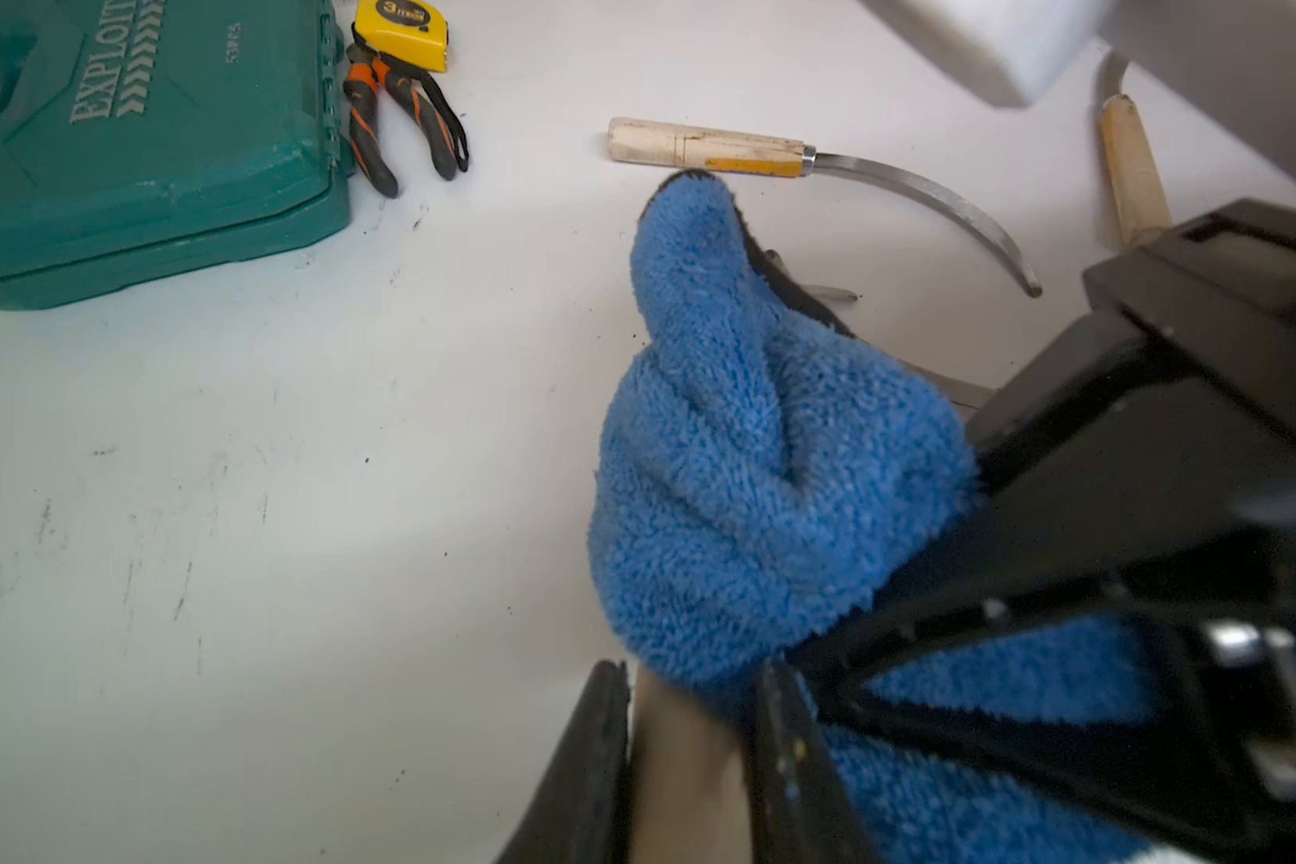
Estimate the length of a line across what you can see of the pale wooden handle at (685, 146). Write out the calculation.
Actual span ≈ 12.8 cm
Edges: (608, 138), (803, 159)
Span in pixels = √((803 - 608)² + (159 - 138)²) = 196 px
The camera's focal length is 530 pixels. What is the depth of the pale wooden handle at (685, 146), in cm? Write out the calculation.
Depth = focal length · actual span / span in pixels = 530 · 12.8 / 196 = 34.6 cm
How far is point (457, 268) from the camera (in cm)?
31.0
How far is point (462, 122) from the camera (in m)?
0.370
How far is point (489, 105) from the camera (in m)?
0.379
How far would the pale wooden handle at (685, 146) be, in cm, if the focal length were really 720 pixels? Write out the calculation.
Depth = focal length · actual span / span in pixels = 720 · 12.8 / 196 = 47.0 cm
